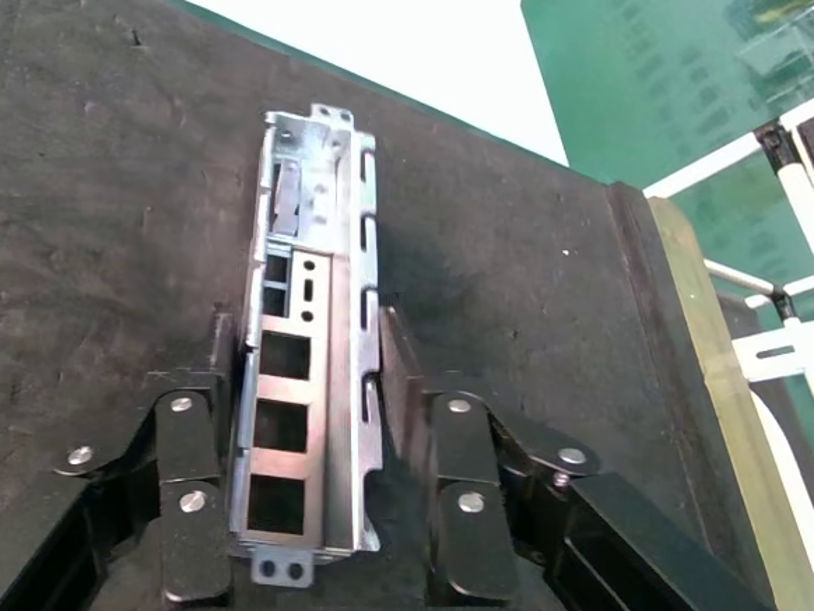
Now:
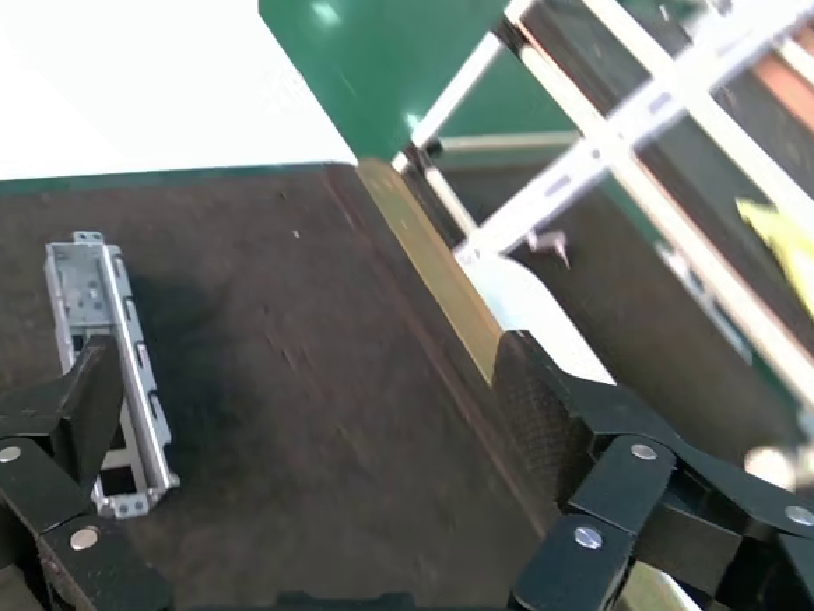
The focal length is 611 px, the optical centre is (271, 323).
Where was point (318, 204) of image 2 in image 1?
[595, 226]
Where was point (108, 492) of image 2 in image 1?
[254, 519]
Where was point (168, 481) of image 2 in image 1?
[359, 540]
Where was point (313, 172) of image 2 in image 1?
[597, 186]
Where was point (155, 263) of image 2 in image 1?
[401, 207]
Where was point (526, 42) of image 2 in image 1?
[795, 158]
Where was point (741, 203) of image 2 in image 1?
out of view
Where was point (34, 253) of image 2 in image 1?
[255, 124]
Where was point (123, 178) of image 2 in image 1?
[387, 87]
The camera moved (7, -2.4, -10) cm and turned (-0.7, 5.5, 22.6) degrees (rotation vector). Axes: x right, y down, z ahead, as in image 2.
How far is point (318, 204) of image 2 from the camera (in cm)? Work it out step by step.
Match in image 1: (595, 226)
Lens distortion: small
Corrected for the turn = (595, 226) rotated by (0.7, -5.5, -22.6) degrees = (465, 121)
Shift in x = 465 − 318 = 147 px
Pixels from centre = 465 − 271 = 194 px
Depth = (focal length × move right − pixels from centre × move ahead) ÷ shift = (611 × 7 − 194 × (-10)) ÷ 147 = (4277 − (-1940)) ÷ 147 = 6217 ÷ 147 = 42.3 cm
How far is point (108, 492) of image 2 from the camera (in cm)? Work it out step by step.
Match in image 1: (254, 519)
Lens distortion: small
Corrected for the turn = (254, 519) rotated by (0.7, -5.5, -22.6) degrees = (272, 514)
Shift in x = 272 − 108 = 164 px
Pixels from centre = 272 − 271 = 1 px
Depth = (focal length × move right − pixels from centre × move ahead) ÷ shift = (611 × 7 − 1 × (-10)) ÷ 164 = (4277 − (-10)) ÷ 164 = 4287 ÷ 164 = 26.1 cm
